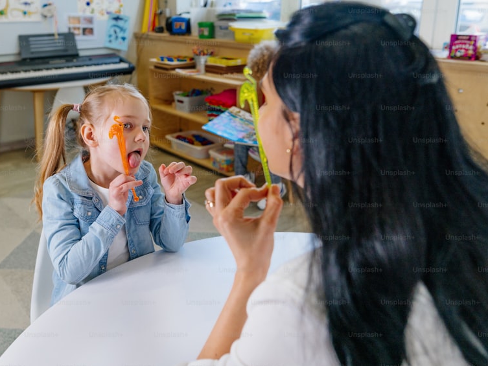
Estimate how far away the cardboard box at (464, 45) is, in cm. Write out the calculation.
Edge pixels: (448, 46), (483, 46)
True span ≈ 16.1 cm
Apparent span = 483 - 448 = 35 px
Focal length ≈ 530 px
Distance from the camera = focal length * true span / apparent span = 530 * 16.1 / 35 = 243.8 cm
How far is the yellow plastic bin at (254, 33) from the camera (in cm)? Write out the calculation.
Edge pixels: (228, 27), (280, 26)
True span ≈ 33.2 cm
Apparent span = sqrt((280 - 228)^2 + (27 - 26)^2) = 52 px
Distance from the camera = focal length * true span / apparent span = 530 * 33.2 / 52 = 338.4 cm
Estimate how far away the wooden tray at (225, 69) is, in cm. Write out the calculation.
Edge pixels: (205, 69), (242, 69)
True span ≈ 24.6 cm
Apparent span = 242 - 205 = 37 px
Distance from the camera = focal length * true span / apparent span = 530 * 24.6 / 37 = 352.4 cm
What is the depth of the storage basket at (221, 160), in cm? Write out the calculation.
Edge pixels: (223, 147), (223, 172)
True span ≈ 17.5 cm
Apparent span = 172 - 147 = 25 px
Distance from the camera = focal length * true span / apparent span = 530 * 17.5 / 25 = 371.0 cm
